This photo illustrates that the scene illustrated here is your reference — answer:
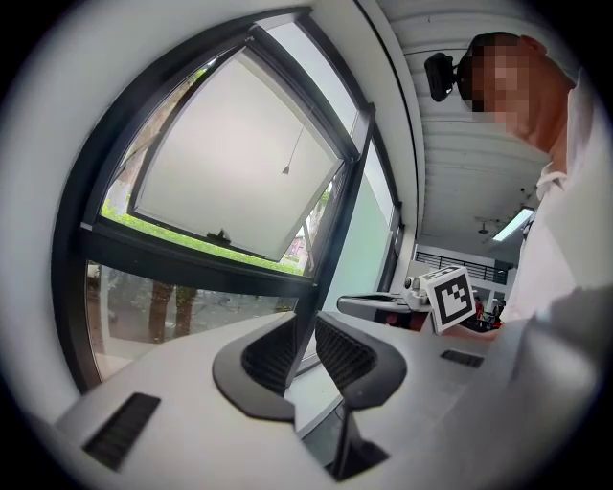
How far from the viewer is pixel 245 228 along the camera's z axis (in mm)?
705

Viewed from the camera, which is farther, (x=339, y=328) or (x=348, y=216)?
(x=348, y=216)

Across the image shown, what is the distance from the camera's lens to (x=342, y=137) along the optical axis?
661 mm

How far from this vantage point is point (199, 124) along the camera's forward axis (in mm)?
383

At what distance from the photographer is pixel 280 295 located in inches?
22.06

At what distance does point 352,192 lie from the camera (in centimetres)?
77.2

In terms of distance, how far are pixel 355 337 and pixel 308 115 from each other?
84.9cm

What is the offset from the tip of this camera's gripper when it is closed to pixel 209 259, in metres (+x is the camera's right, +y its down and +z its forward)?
(-0.260, -0.010, 0.233)

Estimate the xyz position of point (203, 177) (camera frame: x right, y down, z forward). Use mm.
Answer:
(-413, -272, 493)

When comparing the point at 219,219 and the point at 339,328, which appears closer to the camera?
the point at 339,328

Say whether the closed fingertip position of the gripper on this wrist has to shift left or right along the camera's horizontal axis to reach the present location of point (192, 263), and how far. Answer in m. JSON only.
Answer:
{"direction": "left", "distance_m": 0.288}

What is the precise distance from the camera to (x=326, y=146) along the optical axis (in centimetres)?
75.8

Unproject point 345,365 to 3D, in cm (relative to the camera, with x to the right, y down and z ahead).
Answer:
(2.4, 7.2, 6.9)

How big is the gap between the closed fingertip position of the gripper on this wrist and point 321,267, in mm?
615

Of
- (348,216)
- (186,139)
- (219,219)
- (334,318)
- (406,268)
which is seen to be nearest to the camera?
(334,318)

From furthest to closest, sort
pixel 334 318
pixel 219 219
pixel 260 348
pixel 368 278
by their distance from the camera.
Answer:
pixel 368 278 > pixel 219 219 > pixel 334 318 > pixel 260 348

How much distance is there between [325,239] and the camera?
75.2 cm

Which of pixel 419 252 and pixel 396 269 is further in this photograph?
pixel 419 252

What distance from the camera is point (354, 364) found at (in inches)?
2.45

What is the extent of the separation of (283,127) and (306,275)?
0.76 metres

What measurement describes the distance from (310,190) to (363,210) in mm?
574

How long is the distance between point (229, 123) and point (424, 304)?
784 mm

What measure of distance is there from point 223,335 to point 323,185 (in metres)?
0.91

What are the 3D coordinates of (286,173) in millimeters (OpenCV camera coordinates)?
(-90, -367, 709)

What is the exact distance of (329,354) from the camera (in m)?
0.08

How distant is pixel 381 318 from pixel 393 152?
184.0 centimetres

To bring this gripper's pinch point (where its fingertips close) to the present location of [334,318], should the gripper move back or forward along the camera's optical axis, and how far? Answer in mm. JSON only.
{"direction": "back", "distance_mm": 22}
